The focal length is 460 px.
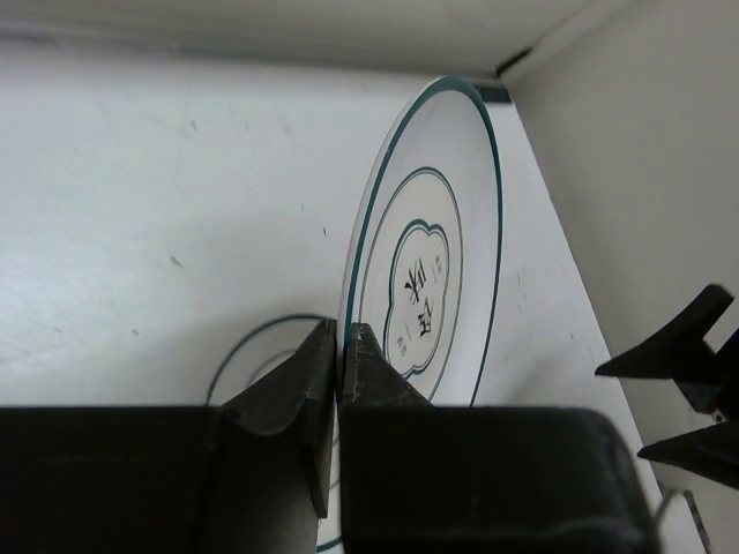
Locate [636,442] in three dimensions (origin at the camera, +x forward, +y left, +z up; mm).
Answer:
(695, -428, -250)

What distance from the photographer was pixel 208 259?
0.360m

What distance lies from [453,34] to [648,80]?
1.001 ft

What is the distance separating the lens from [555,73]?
2.414ft

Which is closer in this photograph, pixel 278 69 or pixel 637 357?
pixel 637 357

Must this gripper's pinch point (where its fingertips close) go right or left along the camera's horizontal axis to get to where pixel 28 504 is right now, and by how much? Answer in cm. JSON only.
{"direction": "left", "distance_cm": 1.7}

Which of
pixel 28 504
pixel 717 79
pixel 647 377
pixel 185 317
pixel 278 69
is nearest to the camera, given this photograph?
pixel 28 504

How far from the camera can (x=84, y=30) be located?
1.134 ft

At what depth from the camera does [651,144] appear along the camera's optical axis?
66.4 cm

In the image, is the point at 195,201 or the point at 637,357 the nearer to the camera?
the point at 195,201

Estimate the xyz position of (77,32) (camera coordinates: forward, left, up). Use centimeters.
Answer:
(34.3, 21.7, 19.0)

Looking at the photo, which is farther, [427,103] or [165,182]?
[165,182]

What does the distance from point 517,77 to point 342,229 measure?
0.501m

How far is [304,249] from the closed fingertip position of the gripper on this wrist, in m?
0.275

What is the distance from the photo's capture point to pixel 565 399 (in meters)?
0.605

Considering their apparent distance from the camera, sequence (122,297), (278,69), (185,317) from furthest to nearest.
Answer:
(278,69)
(185,317)
(122,297)

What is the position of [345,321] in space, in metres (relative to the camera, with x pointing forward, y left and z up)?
(0.133, 0.004, -0.012)

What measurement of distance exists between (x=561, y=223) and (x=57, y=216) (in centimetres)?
69.3

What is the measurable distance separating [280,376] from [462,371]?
17.5 centimetres

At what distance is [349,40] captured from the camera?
500 millimetres

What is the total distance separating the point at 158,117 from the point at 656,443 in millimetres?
464

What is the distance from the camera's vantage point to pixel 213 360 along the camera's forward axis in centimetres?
34.3

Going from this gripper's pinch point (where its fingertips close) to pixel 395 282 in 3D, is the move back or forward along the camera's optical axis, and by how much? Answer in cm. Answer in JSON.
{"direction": "forward", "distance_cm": 4.8}

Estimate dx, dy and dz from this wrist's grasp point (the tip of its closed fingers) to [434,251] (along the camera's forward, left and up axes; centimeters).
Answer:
(6.7, -4.1, 3.1)

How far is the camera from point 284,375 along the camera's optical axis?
0.315ft

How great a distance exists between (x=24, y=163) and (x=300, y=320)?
0.228 metres

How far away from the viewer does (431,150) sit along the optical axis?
0.195m
